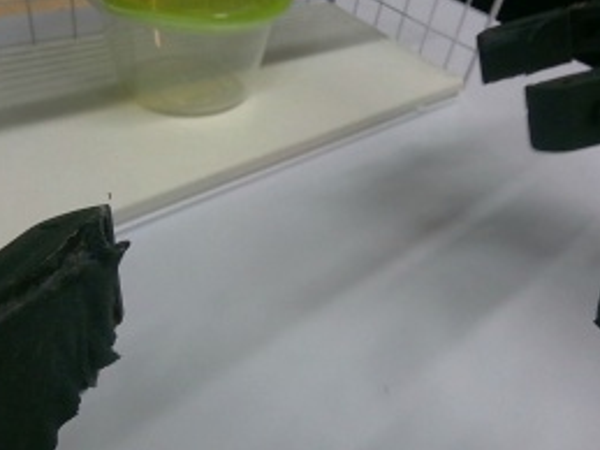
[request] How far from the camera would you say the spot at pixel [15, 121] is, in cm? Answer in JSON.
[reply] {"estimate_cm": 25.1}
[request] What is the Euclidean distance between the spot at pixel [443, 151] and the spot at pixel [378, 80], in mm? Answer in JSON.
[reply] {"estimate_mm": 73}
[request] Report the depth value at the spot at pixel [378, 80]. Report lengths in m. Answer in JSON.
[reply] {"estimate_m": 0.356}
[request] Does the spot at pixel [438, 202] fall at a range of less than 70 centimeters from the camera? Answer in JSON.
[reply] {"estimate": true}
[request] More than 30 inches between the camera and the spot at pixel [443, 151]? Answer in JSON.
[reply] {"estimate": false}
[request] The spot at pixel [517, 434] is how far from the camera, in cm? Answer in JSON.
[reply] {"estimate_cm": 19.3}
